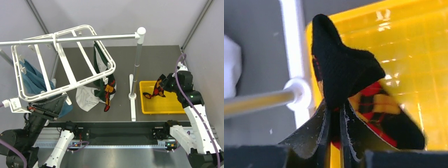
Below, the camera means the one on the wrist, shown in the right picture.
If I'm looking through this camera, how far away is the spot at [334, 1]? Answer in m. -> 0.369 m
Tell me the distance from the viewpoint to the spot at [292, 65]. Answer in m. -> 0.386 m
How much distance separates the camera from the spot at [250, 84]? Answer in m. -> 0.455 m
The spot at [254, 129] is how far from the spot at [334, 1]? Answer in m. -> 0.289 m
